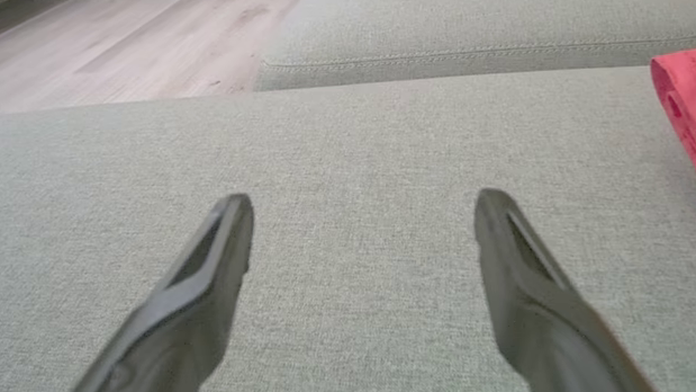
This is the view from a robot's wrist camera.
The camera's distance to the surface at (553, 304) comes out to 8.1 cm.
The depth of the surface at (467, 58) is 57.7 cm.
From the camera, the surface at (68, 320) is more distant than the surface at (608, 296) by 3.7 cm.
The estimated depth of the surface at (102, 156) from the camera is 38.4 cm.
Between the surface at (263, 270) and the surface at (125, 159), the one that comes first in depth is the surface at (263, 270).
